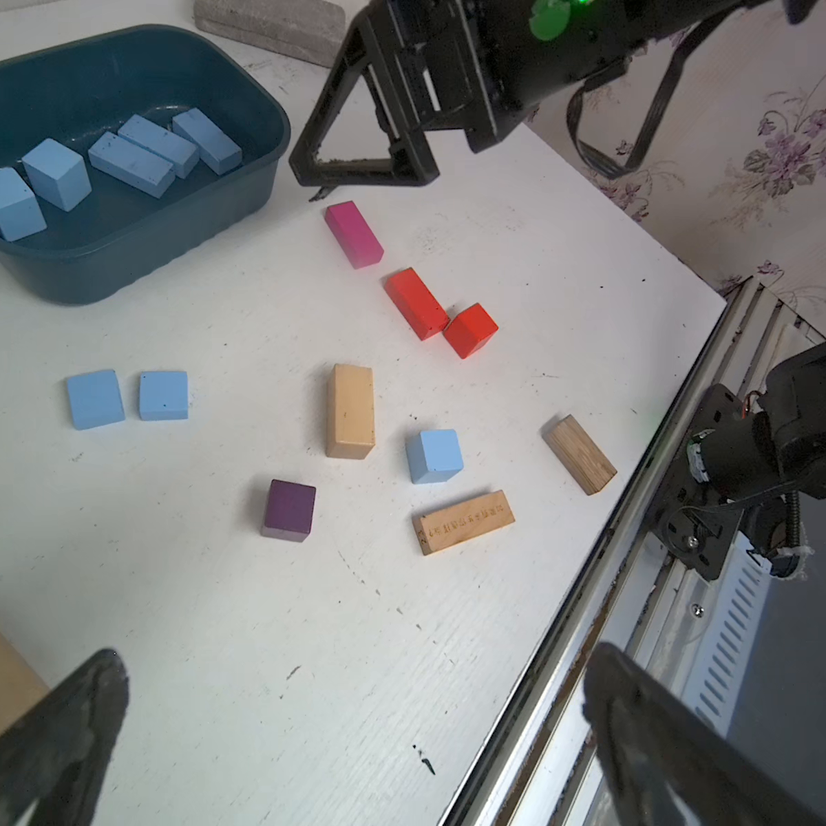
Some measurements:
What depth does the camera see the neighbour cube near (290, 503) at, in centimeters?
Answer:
About 29.4 cm from the camera.
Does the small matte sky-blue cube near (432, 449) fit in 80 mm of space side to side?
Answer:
Yes
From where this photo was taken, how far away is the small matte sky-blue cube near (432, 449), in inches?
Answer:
Maybe 13.3 in.
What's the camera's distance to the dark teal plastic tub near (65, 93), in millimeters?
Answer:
Maybe 368 mm.
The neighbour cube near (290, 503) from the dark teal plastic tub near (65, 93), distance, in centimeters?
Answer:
Looks like 35.5 cm.
